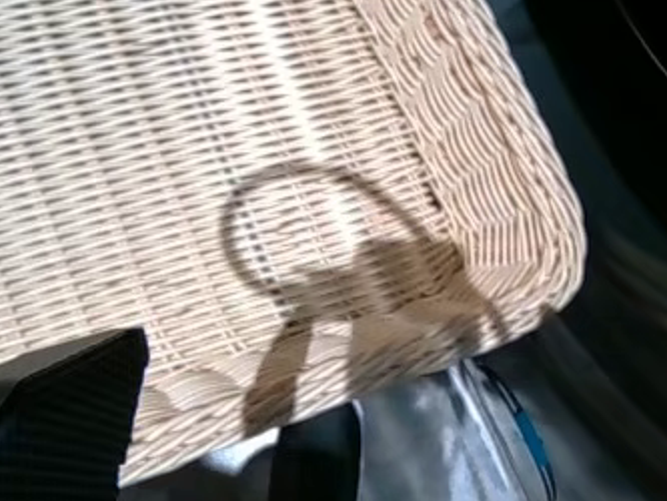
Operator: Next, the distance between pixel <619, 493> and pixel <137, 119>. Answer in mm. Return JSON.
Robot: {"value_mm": 283}
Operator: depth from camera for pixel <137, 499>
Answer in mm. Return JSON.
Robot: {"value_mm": 599}
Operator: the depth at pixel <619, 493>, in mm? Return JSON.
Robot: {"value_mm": 365}
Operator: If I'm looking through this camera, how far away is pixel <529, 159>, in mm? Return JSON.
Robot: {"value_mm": 309}
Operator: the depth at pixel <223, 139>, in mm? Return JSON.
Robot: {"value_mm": 355}
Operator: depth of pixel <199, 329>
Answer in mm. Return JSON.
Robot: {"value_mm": 335}
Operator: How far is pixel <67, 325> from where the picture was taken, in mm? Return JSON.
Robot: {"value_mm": 328}
